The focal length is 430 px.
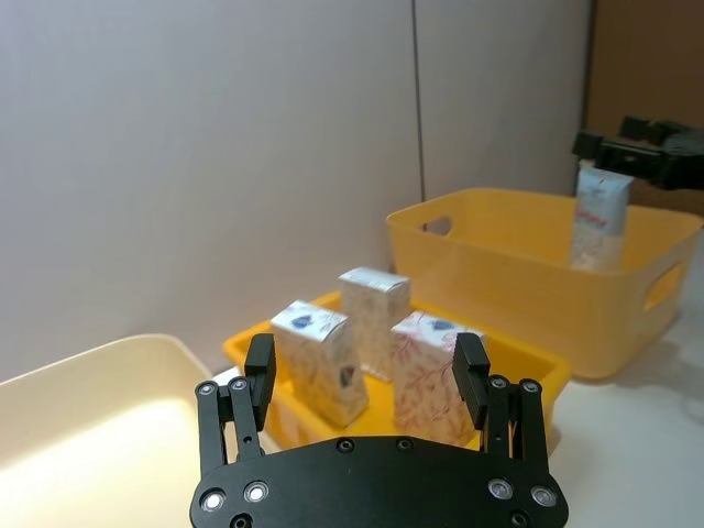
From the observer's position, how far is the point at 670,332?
46.2 cm

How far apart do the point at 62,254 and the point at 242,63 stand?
238 mm

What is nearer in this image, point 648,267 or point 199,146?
point 648,267

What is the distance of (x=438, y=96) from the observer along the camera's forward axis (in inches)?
23.20

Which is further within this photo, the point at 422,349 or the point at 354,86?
the point at 354,86

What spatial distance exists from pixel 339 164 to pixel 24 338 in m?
0.352

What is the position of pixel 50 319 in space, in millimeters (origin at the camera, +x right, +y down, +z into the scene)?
(-257, 46, 366)

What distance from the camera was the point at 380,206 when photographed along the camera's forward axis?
57.2 centimetres

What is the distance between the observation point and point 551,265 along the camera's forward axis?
37.5 cm

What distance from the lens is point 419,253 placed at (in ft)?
1.672

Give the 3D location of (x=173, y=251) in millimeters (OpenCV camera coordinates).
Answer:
(-172, -14, 418)

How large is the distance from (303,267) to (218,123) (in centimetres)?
18.7

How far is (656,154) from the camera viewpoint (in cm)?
29.3

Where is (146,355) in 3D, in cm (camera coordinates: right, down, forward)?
(-19.5, 8.6, 41.1)

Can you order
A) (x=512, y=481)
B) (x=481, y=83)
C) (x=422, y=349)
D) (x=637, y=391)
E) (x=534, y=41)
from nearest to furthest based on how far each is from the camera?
(x=512, y=481) → (x=422, y=349) → (x=637, y=391) → (x=481, y=83) → (x=534, y=41)

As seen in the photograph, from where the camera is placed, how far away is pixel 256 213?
1.519 feet

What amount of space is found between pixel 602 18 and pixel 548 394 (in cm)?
75.4

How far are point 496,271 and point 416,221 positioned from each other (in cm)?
18.9

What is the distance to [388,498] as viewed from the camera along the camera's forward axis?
0.391 feet

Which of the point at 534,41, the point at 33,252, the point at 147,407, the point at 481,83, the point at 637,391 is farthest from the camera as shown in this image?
the point at 534,41

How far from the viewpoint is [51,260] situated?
356 mm

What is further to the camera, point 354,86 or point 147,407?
point 354,86

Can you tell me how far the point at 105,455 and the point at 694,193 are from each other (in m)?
0.918
